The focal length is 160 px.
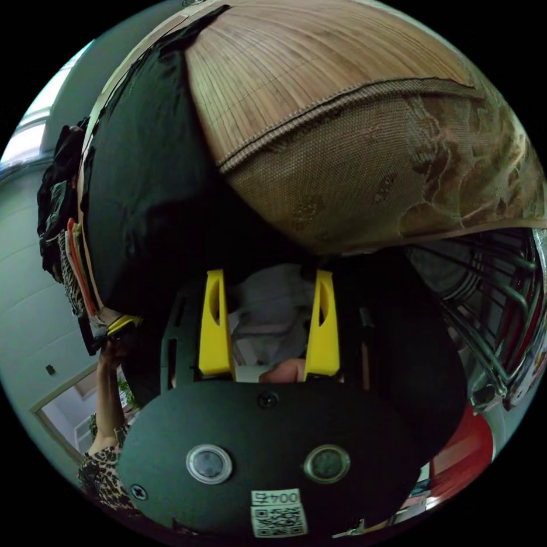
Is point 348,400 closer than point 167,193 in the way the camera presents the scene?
Yes

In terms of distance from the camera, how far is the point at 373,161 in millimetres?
76

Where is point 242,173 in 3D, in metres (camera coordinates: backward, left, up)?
(-0.091, 0.019, 0.063)

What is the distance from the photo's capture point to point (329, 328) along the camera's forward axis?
0.074 meters

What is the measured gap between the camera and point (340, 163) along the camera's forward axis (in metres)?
0.081

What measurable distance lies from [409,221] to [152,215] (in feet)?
0.838

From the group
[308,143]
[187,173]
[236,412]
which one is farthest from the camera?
[187,173]

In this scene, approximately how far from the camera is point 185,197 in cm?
10.2

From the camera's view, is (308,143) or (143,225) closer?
(308,143)

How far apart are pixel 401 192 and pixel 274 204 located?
0.341ft

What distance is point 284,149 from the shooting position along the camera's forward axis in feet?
0.253

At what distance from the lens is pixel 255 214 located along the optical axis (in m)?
0.121

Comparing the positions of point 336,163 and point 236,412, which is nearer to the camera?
point 236,412

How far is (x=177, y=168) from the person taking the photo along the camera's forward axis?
97 millimetres

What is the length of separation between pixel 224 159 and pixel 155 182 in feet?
0.257

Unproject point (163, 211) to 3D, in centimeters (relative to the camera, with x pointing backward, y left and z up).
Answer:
(-11.5, 9.4, 5.4)

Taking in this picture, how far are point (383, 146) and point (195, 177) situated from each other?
124 millimetres

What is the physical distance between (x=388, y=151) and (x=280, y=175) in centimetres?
7.2

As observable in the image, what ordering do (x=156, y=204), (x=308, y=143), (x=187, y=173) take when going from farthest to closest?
(x=156, y=204) > (x=187, y=173) > (x=308, y=143)

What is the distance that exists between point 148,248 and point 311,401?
0.616ft

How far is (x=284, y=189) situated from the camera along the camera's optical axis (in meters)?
0.099

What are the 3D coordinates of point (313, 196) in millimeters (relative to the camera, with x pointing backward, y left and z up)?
(-104, -28, 54)

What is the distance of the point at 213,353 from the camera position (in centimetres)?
6.3
